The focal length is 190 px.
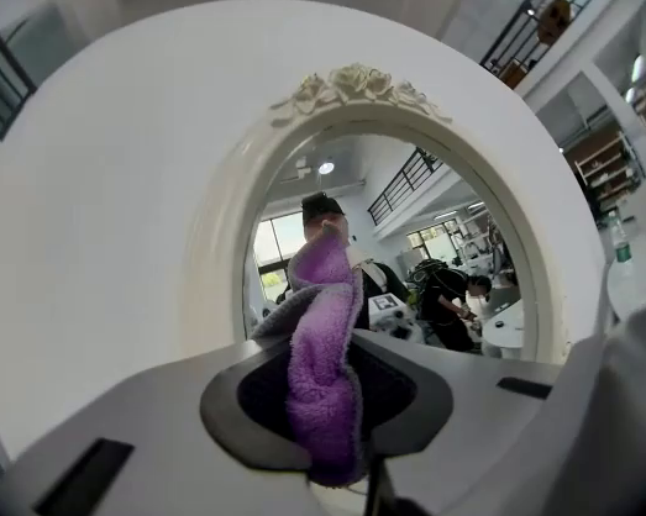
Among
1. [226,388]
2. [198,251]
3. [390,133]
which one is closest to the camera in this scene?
[226,388]

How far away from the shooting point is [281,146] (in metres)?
0.175

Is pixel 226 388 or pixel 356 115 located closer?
pixel 226 388

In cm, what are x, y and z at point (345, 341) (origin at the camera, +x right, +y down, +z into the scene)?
(1.1, 4.0, 8.6)

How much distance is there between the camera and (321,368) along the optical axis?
0.257ft

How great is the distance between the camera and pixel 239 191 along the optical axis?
15.3cm

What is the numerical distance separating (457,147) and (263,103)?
0.314m

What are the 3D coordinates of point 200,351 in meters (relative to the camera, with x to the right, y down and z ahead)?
(-0.092, 0.072, 0.121)

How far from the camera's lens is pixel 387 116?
23.8cm

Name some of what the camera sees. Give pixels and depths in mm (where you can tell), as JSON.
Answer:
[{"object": "mirror", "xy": [445, 251]}, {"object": "cloth", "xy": [326, 287], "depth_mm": 101}]

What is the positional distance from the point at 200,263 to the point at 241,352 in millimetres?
92

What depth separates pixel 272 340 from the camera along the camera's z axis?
0.300 feet

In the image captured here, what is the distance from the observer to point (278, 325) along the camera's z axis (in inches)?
3.91

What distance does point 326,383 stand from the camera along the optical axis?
7.7cm

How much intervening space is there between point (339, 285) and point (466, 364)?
6.9cm

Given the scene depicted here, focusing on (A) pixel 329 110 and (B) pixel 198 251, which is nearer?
(B) pixel 198 251

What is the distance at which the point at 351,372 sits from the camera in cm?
8.3
